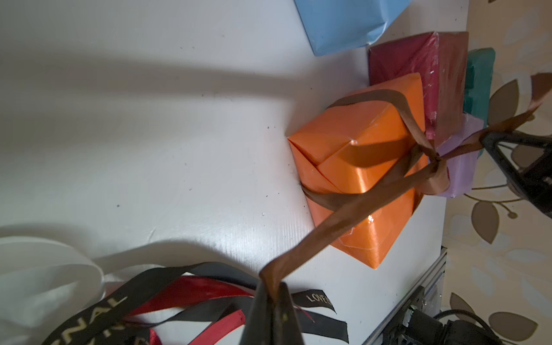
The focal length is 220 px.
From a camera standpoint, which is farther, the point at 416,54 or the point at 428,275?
the point at 428,275

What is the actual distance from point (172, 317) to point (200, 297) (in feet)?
0.08

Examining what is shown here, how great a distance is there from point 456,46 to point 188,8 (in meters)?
0.32

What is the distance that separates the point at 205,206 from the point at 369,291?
34.7cm

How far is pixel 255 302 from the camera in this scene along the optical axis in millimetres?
80

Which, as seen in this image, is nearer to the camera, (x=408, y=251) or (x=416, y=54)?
(x=416, y=54)

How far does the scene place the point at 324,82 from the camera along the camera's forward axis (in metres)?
0.24

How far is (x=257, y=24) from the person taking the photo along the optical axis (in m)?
0.18

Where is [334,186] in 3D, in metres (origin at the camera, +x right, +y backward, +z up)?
(0.052, -0.193, -0.012)

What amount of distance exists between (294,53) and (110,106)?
6.39 inches

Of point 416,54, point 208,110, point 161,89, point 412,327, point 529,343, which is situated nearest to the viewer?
point 161,89

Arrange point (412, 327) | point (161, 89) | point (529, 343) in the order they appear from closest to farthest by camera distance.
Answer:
point (161, 89) → point (412, 327) → point (529, 343)

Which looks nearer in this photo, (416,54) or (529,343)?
(416,54)

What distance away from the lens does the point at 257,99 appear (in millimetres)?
193

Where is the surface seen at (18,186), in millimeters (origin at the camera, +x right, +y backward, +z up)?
(-134, -111, -7)

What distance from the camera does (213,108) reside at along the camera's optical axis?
6.67 inches

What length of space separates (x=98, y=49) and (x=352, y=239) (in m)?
0.24

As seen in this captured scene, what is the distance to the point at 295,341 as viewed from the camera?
0.06 metres

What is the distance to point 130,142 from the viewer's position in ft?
0.46

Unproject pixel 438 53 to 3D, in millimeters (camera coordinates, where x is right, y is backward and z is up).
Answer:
(181, -244, 124)

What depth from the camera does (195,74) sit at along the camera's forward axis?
0.16 m

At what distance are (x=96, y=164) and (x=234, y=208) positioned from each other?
101 mm

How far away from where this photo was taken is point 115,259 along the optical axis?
14.2 centimetres
